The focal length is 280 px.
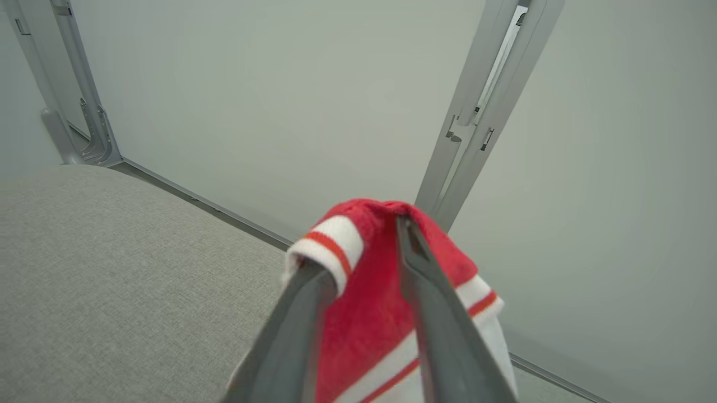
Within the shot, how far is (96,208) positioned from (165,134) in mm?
471

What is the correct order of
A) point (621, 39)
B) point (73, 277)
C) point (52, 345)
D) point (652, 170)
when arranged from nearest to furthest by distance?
point (52, 345)
point (73, 277)
point (621, 39)
point (652, 170)

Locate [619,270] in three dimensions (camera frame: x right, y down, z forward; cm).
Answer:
(39.7, 10.6, 40.7)

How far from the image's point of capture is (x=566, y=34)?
31.5 cm

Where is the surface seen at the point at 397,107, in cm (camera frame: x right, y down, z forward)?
(6.3, -14.8, 43.9)

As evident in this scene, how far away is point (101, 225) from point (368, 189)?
1.287 feet

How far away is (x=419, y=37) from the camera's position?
38.1cm

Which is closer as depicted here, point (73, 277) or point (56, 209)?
point (73, 277)

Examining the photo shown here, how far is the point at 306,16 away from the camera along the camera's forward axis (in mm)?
431

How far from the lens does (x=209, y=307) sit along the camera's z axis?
10.04 inches

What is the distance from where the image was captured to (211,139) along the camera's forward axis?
657mm

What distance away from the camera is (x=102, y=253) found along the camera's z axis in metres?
0.28

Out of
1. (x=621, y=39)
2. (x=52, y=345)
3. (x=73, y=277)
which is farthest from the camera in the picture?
(x=621, y=39)

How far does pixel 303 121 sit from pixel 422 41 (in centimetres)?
25.1

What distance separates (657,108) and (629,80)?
0.05m

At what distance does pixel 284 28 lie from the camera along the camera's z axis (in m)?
0.46

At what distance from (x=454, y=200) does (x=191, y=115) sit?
61.9cm

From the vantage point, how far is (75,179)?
37.7 cm

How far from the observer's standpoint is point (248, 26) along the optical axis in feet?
1.58

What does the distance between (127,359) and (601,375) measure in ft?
2.43

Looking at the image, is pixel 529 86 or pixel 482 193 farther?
pixel 482 193

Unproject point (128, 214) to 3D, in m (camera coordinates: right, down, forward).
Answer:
(-0.287, 0.017, 0.339)

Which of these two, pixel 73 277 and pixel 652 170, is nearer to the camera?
pixel 73 277
